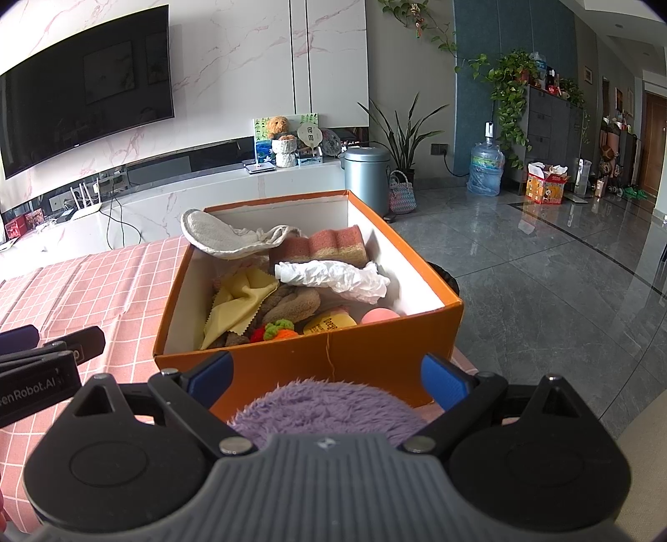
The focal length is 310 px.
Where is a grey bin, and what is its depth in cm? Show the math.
Position in the image: (364, 164)
Opposite edges: (345, 180), (388, 182)
Apparent span = sqrt((388 - 345)^2 + (182 - 180)^2) = 43 px
True span: about 22.3 cm
Depth = focal length * true span / apparent span = 310 * 22.3 / 43 = 160.8 cm
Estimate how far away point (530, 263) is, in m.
1.289
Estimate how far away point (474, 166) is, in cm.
210.4
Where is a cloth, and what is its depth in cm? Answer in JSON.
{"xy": [207, 232], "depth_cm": 34.8}
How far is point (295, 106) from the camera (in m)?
1.601
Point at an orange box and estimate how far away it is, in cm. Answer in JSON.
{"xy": [380, 354], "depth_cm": 22.8}
